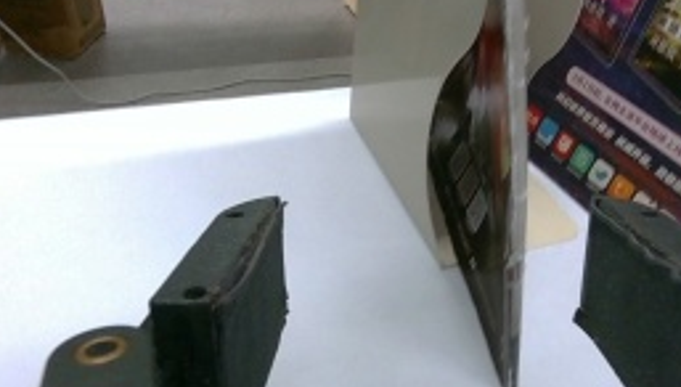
- Does pixel 549,49 lie beyond 12 centimeters of the camera? True or false?
- true
- Please report the distance between the lens and pixel 54,218. Report lengths in cm.
- around 28.9 centimeters
- Tell me if the beige bookend near 412,78 is beyond 59 centimeters from the camera. True or false?
- false
- Estimate how far from the lens pixel 117,35 is. Report lengths in cm.
- around 190.3 centimeters
- From the camera, how far is pixel 205,1? Report lengths in cm.
- around 216.6 centimeters
- which of pixel 621,41 and pixel 215,343 does the camera see from farther away
- pixel 621,41
